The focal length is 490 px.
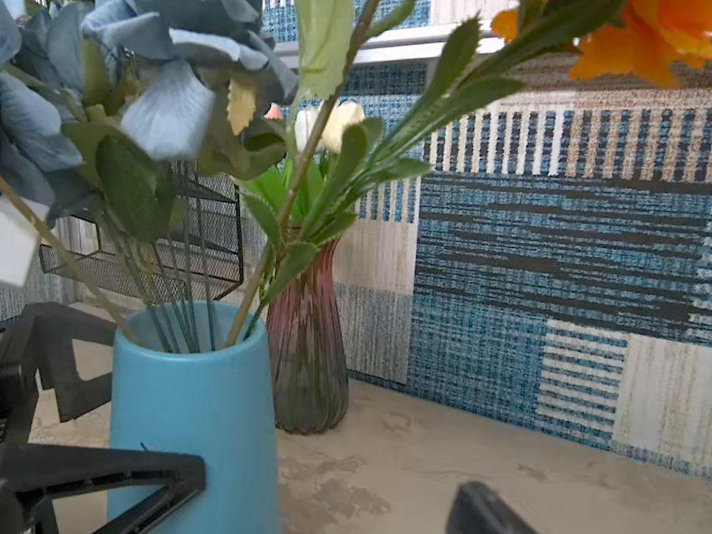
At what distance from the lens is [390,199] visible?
2.057 feet

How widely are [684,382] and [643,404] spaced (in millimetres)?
41

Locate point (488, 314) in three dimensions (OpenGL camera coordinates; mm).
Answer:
(140, -49, -619)

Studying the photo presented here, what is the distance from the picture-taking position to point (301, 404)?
1.688ft

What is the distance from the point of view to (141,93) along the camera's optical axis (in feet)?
0.56

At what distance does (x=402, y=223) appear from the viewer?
629 millimetres

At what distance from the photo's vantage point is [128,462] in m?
0.17

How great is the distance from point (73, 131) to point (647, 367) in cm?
58.1

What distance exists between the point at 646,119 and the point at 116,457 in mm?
534

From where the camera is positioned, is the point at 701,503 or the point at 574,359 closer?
the point at 701,503

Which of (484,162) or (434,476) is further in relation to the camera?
(484,162)

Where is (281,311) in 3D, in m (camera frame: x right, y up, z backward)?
(-0.082, -0.044, -0.512)

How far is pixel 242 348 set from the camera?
0.20 m

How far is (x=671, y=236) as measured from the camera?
545mm

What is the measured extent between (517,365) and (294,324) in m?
0.27

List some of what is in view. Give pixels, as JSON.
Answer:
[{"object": "red glass vase", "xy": [305, 337]}]

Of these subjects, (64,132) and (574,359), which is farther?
(574,359)

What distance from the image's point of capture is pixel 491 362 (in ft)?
2.06
